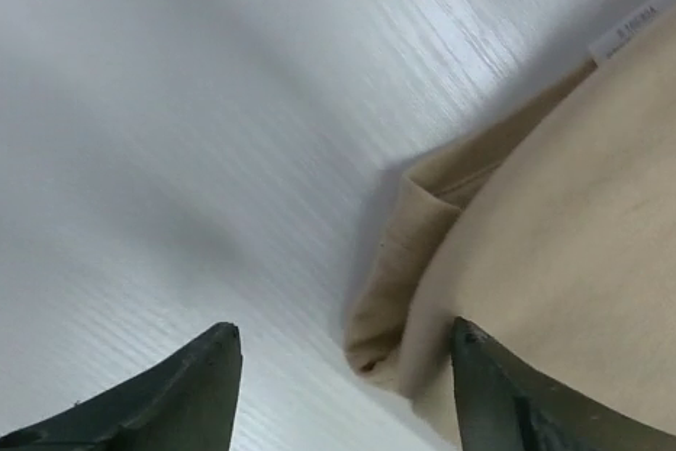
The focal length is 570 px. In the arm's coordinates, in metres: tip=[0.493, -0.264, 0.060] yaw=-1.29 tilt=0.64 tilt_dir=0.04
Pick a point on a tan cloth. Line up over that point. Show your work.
Tan cloth: at (611, 229)
Going straight down, the gripper lands at: (327, 299)
Gap right in the picture ≈ 0.077 m
Gap up in the picture ≈ 0.025 m
Picture right, in the arm's axes = (cos(yaw), sin(yaw)) = (cos(-1.29), sin(-1.29)) = (0.277, -0.961)
Picture up, in the arm's axes = (-sin(yaw), cos(yaw)) = (0.961, 0.277)
Move = gap right × picture right + gap up × picture up = 0.077 × (0.277, -0.961) + 0.025 × (0.961, 0.277) = (0.045, -0.067) m
Target = tip + move = (0.493, -0.264) + (0.045, -0.067) = (0.538, -0.331) m
Length of the move = √(0.045² + (-0.067)²) = 0.081 m
Already lined up (within 0.02 m)? 0.081 ≥ 0.02, so no
